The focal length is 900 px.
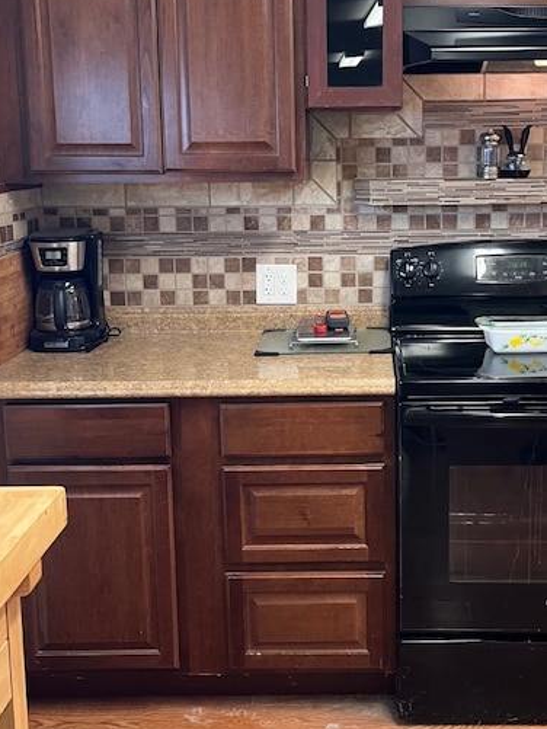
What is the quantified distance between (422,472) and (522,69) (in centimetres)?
121

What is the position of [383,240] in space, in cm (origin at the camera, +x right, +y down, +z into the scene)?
(33, -38, 271)

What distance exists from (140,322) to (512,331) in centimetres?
113

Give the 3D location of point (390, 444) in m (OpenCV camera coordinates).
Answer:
(0.29, 0.20, 2.26)

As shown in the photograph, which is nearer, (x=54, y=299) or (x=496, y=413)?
(x=496, y=413)

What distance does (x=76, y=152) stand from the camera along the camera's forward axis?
95.3 inches

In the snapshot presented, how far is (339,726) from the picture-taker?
7.75 ft

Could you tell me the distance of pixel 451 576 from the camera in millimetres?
2265

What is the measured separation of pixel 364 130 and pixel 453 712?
1.61 metres

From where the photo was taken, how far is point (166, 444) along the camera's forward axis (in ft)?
7.54

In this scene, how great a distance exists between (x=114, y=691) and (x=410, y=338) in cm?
124

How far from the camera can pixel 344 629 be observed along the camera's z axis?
2368 millimetres

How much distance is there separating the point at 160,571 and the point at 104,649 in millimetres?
263

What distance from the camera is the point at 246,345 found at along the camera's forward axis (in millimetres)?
2591

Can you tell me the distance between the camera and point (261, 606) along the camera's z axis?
2.38 m

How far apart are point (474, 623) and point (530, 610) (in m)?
0.14

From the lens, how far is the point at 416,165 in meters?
2.65

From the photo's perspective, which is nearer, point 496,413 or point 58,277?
point 496,413

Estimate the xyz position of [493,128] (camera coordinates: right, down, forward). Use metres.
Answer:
(0.65, -0.70, 2.59)

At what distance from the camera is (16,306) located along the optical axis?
2.56 meters
